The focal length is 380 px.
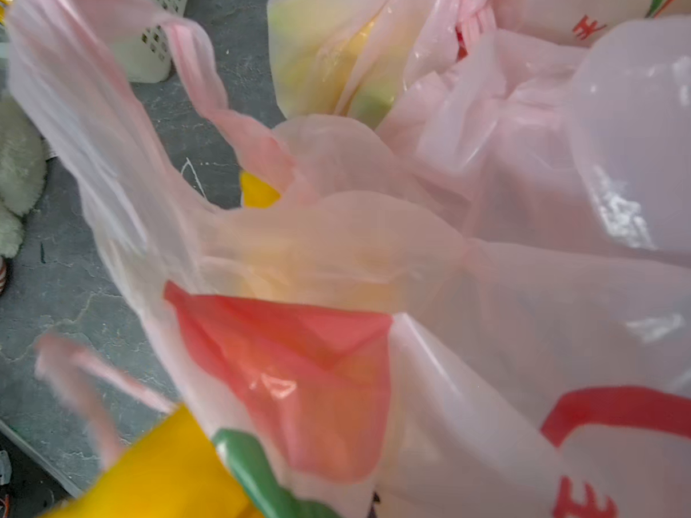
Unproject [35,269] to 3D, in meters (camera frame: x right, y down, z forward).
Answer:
(-0.366, 0.013, 0.459)

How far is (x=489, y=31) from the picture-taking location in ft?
0.589

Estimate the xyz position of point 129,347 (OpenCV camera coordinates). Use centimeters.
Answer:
(-21.7, 8.5, 38.6)

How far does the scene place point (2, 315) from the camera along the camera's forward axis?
0.468 meters

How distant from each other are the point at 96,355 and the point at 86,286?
7.5 cm

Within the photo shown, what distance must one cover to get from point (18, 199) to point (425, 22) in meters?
0.503

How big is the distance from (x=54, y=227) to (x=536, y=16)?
20.32 inches

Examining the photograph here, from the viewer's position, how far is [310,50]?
24.1cm

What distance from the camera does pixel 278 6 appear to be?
0.241 meters

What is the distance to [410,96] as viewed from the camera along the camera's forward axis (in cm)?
19.7

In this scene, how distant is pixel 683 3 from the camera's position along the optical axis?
0.165 m

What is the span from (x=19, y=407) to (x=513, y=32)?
1.872 feet

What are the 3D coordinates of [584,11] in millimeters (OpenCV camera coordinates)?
(105, -101, 172)

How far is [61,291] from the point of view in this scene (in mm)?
437

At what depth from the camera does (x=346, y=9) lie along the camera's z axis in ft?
0.688

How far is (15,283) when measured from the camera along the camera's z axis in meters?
0.468
